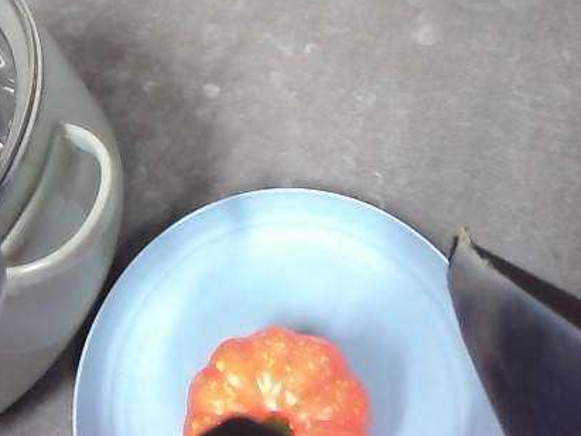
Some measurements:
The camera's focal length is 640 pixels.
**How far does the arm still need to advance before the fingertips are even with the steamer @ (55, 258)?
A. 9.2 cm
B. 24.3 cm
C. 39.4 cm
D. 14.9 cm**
A

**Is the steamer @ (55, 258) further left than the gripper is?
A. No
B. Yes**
B

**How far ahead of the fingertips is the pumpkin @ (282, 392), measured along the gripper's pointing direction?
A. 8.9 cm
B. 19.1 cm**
A

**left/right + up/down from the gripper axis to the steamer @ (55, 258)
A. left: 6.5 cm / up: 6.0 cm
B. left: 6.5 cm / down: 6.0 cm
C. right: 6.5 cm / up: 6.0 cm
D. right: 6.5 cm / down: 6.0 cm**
B

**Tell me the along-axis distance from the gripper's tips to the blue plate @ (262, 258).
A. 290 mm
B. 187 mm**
B

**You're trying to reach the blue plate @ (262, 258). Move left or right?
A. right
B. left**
A

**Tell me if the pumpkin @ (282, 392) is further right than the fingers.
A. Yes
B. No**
A

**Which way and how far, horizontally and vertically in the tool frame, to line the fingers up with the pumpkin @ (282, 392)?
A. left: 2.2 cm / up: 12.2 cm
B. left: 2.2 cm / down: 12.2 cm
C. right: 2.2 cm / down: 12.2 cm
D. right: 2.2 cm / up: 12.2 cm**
C

